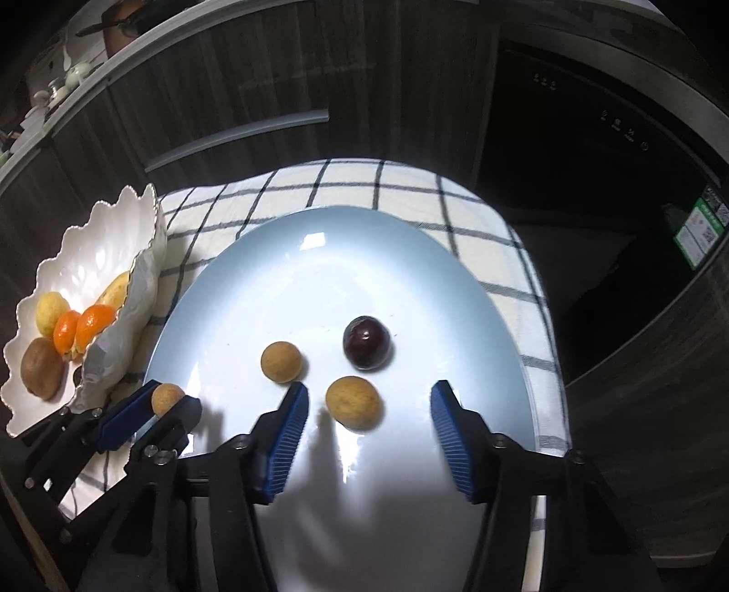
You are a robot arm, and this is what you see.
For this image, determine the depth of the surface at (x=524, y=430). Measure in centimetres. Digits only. 11.5
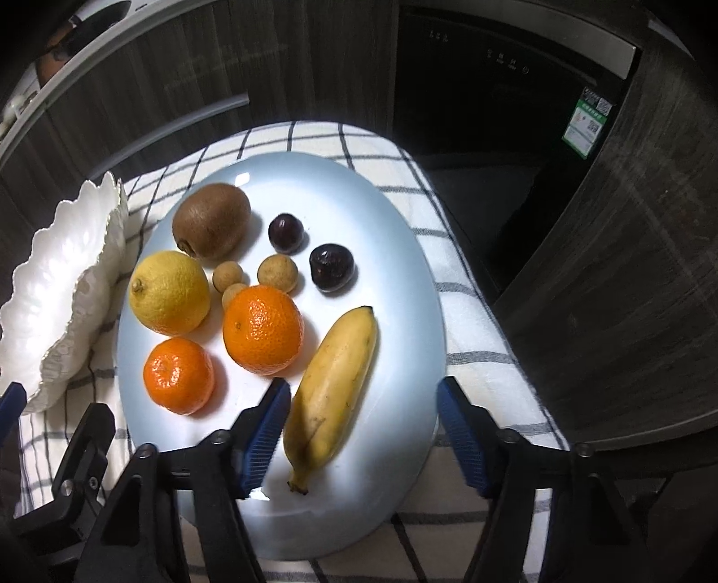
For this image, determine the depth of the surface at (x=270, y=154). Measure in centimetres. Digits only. 22.9
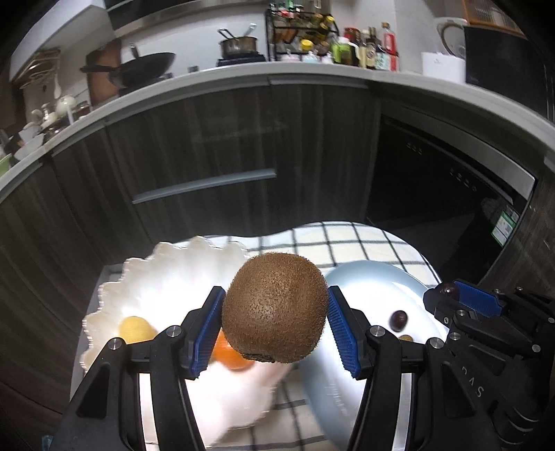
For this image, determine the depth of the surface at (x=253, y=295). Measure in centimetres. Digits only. 9.6
